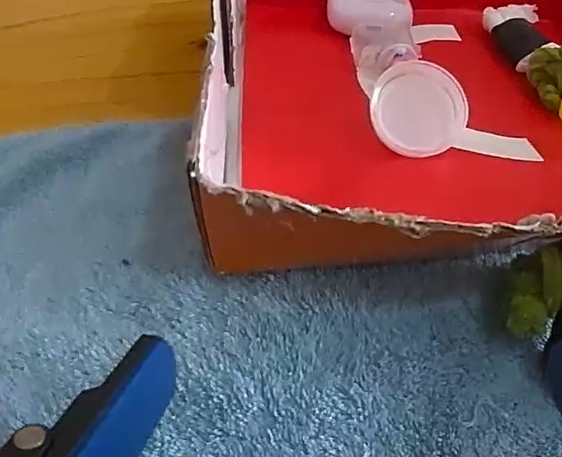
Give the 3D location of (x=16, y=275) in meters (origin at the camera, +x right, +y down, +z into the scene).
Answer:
(-0.104, 0.019, 0.162)

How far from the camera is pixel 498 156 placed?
7.51 inches

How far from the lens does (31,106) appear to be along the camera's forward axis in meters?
0.238

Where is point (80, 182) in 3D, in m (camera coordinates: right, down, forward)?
(-0.088, -0.019, 0.191)

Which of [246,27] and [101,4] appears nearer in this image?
[246,27]

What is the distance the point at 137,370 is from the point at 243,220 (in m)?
0.052

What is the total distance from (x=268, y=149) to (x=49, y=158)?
103 mm

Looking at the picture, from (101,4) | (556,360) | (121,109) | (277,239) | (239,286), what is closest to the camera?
(556,360)

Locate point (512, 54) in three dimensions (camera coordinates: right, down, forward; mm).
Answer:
(136, -105, 242)

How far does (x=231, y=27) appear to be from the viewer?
214 millimetres

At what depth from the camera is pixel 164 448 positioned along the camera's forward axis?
126 millimetres

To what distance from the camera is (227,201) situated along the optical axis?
0.126m

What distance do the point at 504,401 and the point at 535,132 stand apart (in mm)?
140

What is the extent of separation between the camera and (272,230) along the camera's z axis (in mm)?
133

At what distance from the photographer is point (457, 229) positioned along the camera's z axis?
4.65 inches

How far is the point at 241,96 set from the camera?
8.78 inches

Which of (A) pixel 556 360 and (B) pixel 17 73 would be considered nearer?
(A) pixel 556 360

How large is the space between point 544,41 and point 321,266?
204 mm

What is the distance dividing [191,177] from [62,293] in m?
0.075

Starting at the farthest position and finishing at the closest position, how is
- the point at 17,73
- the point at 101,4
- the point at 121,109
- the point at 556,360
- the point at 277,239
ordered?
the point at 101,4
the point at 17,73
the point at 121,109
the point at 277,239
the point at 556,360

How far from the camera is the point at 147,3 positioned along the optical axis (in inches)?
12.40

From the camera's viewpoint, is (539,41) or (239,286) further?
(539,41)

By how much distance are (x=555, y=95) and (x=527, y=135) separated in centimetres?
3.8
